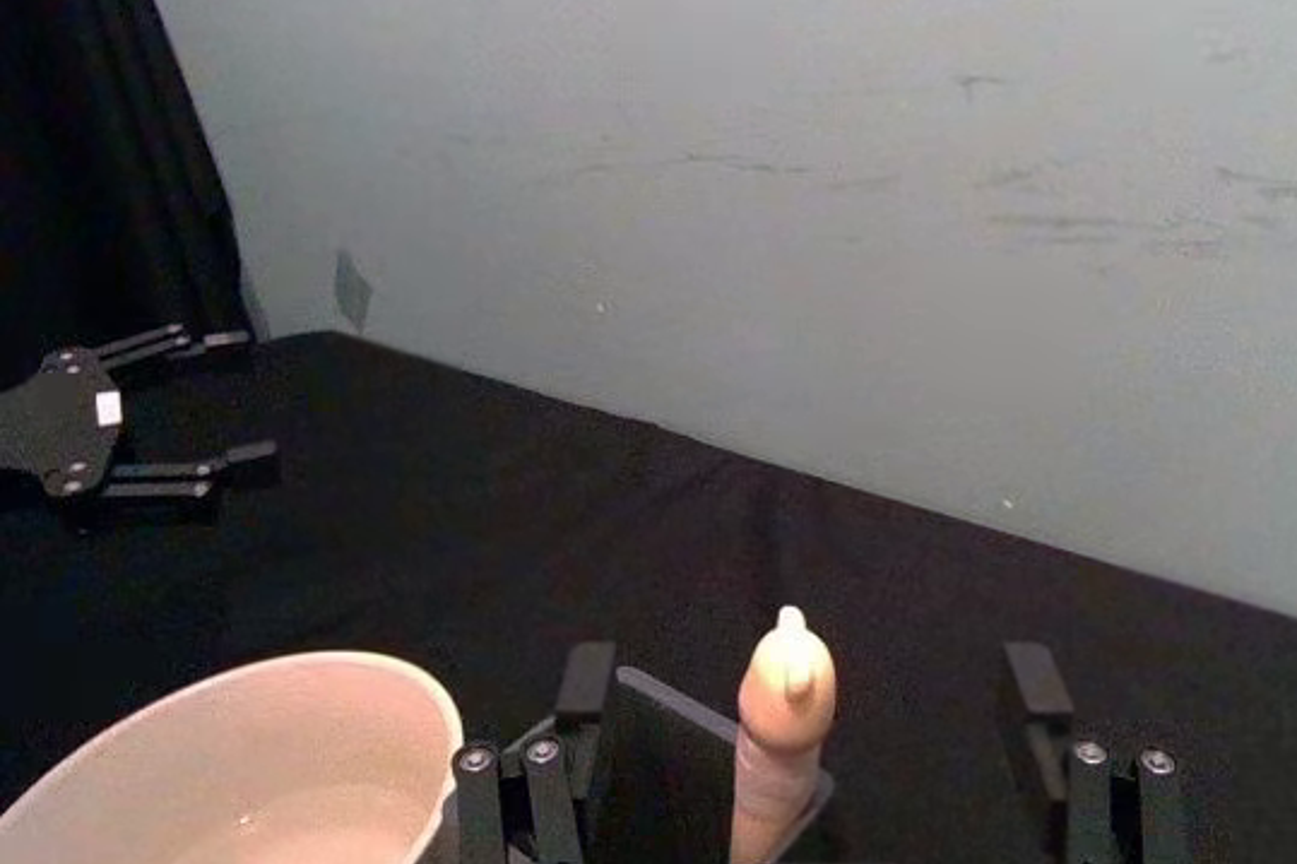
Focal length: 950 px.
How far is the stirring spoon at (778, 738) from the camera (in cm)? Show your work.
True span ~ 1.5 cm
Edge pixels: (738, 735), (822, 742)
Apparent span = sqrt((822 - 738)**2 + (742 - 735)**2) = 84 px
Distance = focal length * true span / apparent span = 950 * 1.5 / 84 = 17.0 cm
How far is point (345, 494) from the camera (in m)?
0.578
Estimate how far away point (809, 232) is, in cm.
49.1
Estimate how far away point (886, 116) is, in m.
0.439
